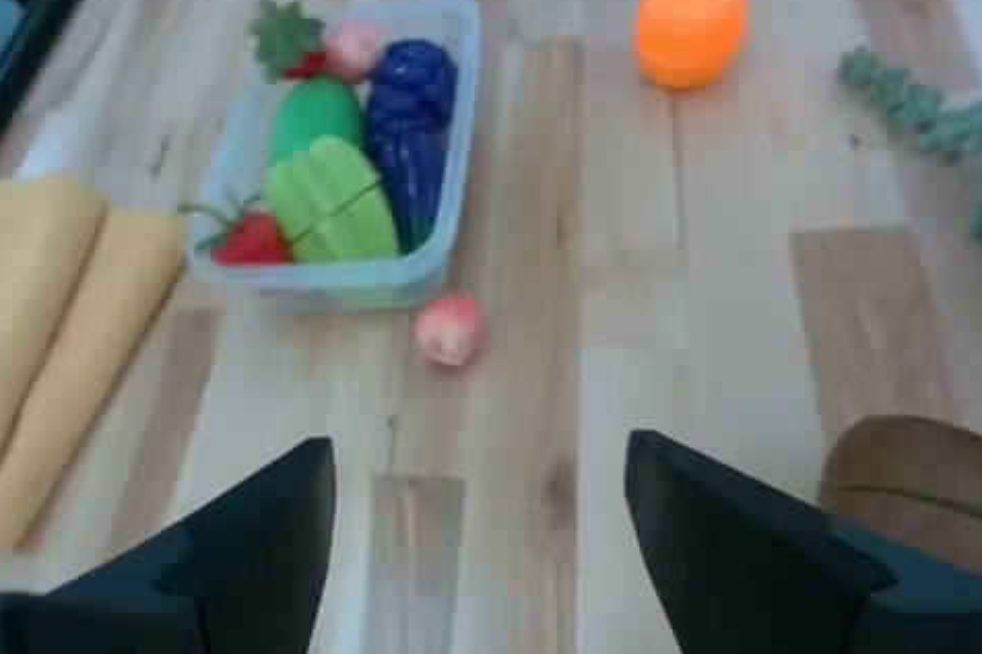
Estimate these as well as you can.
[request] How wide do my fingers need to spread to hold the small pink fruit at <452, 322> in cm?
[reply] approximately 2.9 centimeters
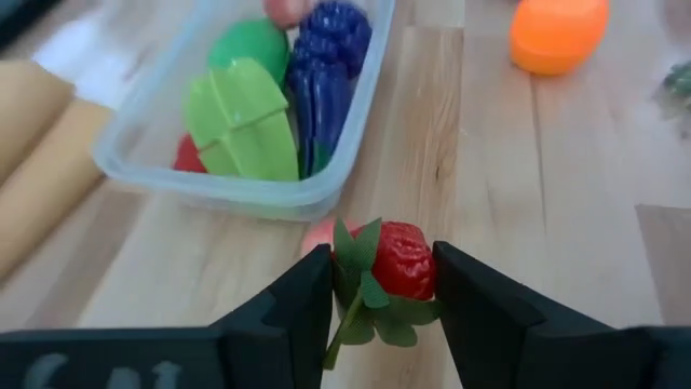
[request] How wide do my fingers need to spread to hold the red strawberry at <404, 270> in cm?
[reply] approximately 1.6 centimeters
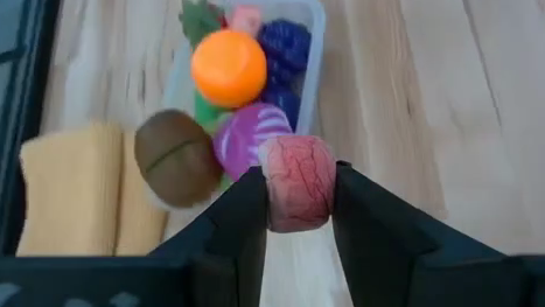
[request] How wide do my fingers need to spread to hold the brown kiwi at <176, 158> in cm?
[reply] approximately 4.6 centimeters
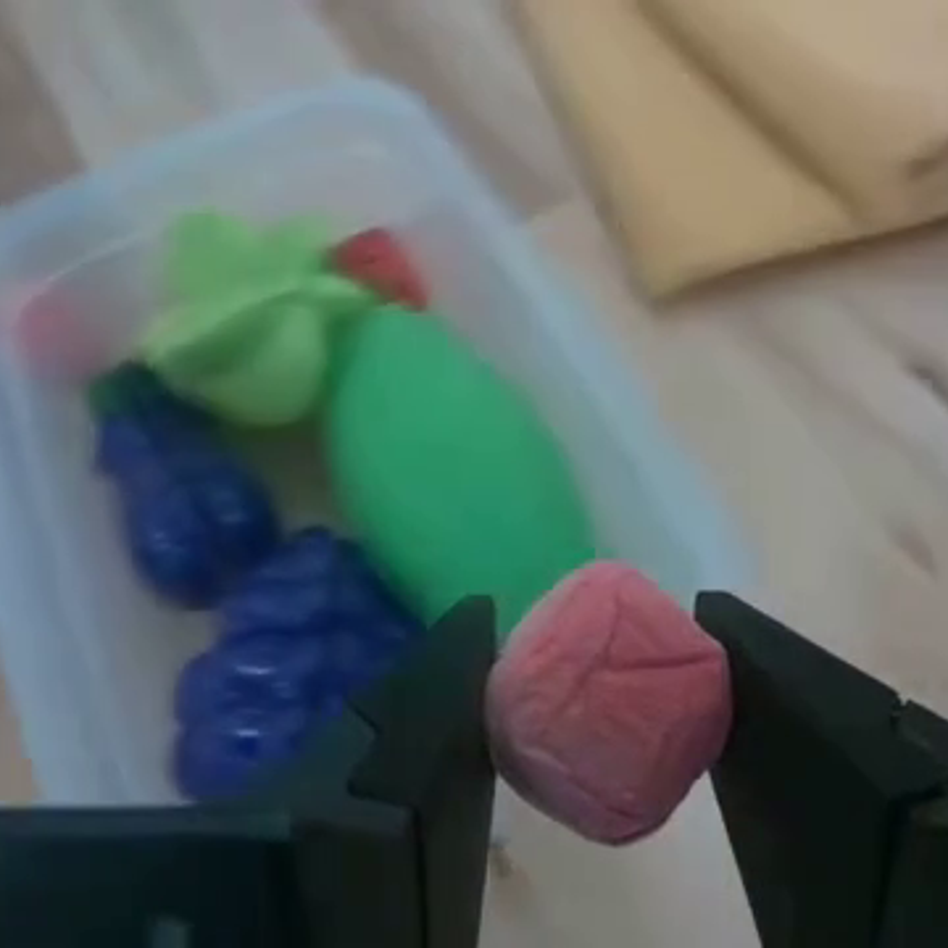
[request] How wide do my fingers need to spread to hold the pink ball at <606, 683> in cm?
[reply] approximately 2.4 centimeters
